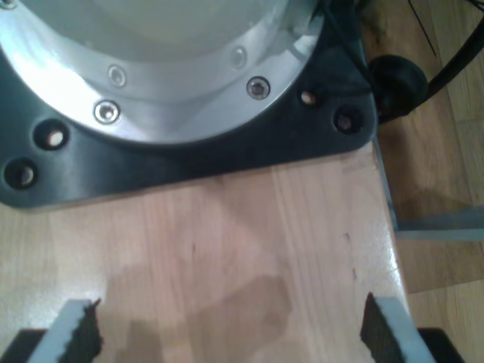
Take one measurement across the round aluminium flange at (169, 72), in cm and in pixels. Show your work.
Physical size ≈ 9.7 cm
Edge pixels: (17, 72), (299, 72)
Size in pixels = 299 - 17 = 282 px
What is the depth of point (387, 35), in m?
1.02
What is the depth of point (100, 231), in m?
0.17
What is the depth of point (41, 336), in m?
0.11
